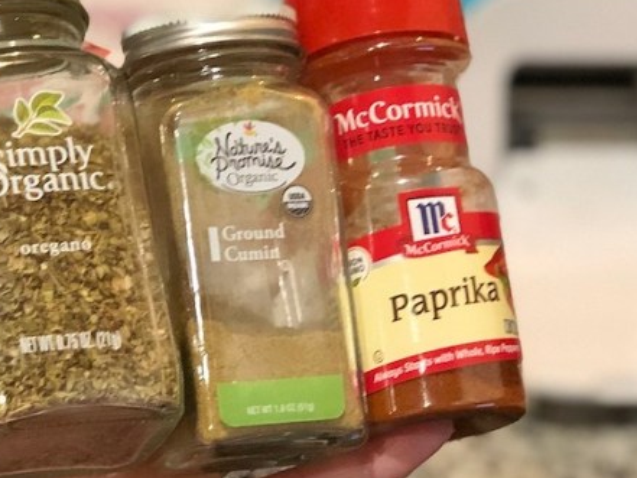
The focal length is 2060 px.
1. Determine the length of the silver metal lid at column 207, row 32. (Unit: mm) Digits only.
38
2. Taking depth into account, what's the distance between the silver metal lid at column 207, row 32 and the glass spice jar at column 32, row 234, in mm? Digits only.
59
